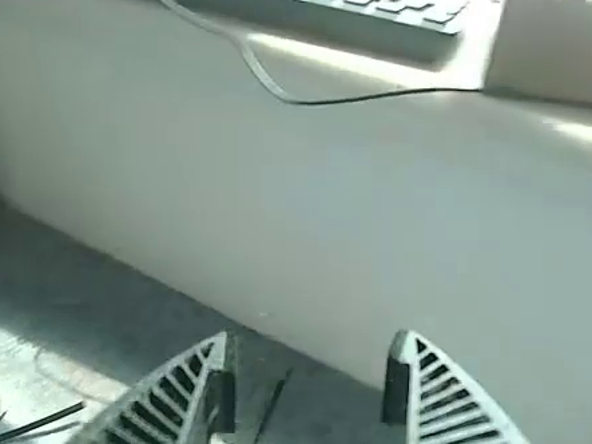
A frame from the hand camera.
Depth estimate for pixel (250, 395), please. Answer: Around 48 cm.
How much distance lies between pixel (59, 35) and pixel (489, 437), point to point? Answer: Around 49 cm.
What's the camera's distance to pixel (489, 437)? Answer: Around 9 cm.
